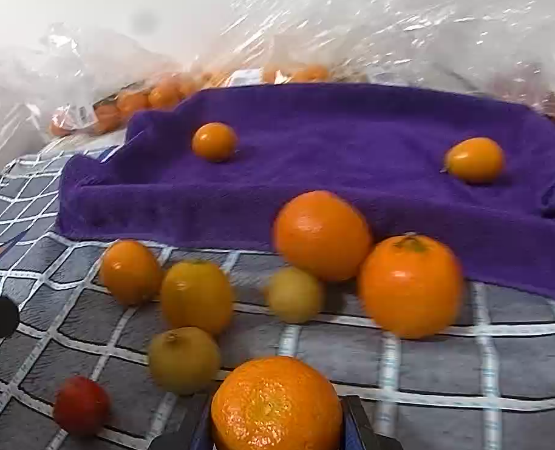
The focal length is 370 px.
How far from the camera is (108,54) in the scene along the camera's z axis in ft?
1.22

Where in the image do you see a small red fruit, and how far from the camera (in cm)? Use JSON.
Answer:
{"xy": [80, 405], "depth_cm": 11.7}

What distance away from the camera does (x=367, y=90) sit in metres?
0.33

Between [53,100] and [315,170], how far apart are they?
31.4 centimetres

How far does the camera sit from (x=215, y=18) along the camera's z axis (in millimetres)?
466

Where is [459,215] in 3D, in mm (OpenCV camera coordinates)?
(82, -8, 156)

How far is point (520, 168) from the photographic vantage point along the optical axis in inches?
9.70

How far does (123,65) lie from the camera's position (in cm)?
38.8

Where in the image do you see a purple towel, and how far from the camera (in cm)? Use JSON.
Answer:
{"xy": [360, 164], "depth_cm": 26.5}

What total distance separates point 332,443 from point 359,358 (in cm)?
5.3

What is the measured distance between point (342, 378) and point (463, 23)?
0.33m

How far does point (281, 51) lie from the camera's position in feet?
1.34

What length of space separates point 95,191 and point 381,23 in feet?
1.05

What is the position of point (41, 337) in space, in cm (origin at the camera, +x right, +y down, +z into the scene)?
(-12.8, 5.4, 16.7)

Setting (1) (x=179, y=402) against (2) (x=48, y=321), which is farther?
(2) (x=48, y=321)

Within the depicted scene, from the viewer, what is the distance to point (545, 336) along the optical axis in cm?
13.0

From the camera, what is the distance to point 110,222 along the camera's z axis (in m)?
0.22

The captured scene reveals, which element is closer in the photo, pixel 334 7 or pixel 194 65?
pixel 334 7

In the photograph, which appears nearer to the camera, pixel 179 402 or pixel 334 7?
pixel 179 402
